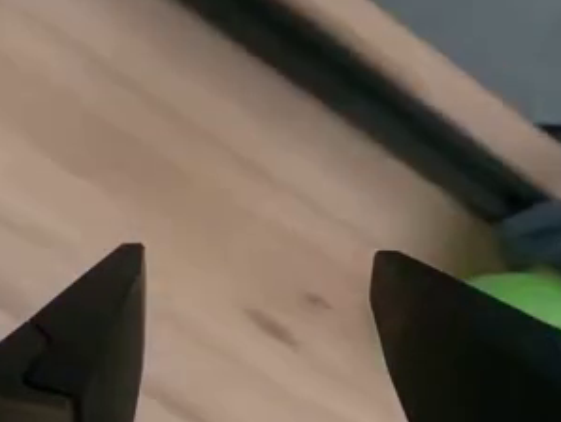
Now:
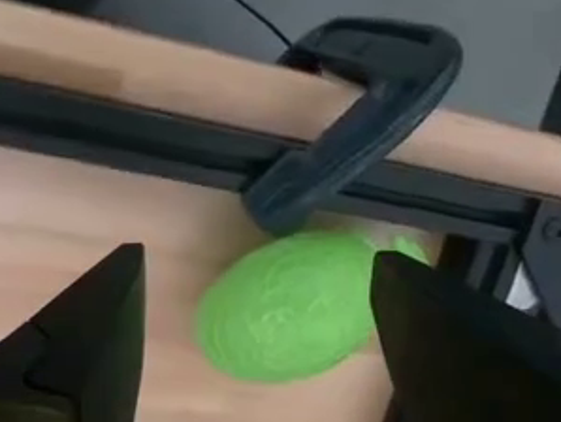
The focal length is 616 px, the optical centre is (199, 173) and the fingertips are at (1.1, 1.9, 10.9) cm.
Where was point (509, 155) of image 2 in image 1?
out of view
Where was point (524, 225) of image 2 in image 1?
out of view
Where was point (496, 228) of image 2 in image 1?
out of view
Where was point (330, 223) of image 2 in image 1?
[551, 275]
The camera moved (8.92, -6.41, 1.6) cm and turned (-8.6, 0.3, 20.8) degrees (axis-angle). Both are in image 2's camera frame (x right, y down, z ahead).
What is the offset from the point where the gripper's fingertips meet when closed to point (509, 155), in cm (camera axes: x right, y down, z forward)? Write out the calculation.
Match in image 1: out of view, so can't triangulate
Depth by eye ≈ 24.7 cm
Right of the camera = (x - centre x) · depth / focal length = (509 - 199) · 24.7 / 616 = 12.4 cm
Down from the camera = (y - centre y) · depth / focal length = (155 - 173) · 24.7 / 616 = -0.7 cm
Offset = (right, down, depth) - fingertips = (12.4, -0.7, 24.7) - (1.1, 1.9, 10.9) = (11.3, -2.6, 13.8) cm
Would the fingertips close on that exact spot? no
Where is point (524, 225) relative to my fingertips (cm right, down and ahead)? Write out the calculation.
Match in image 1: out of view, so can't triangulate
Depth by eye ≈ 23.6 cm
Right of the camera = (x - centre x) · depth / focal length = (524 - 199) · 23.6 / 616 = 12.5 cm
Down from the camera = (y - centre y) · depth / focal length = (225 - 173) · 23.6 / 616 = 2.0 cm
Offset = (right, down, depth) - fingertips = (12.5, 2.0, 23.6) - (1.1, 1.9, 10.9) = (11.4, 0.1, 12.7) cm
Would the fingertips close on that exact spot? no
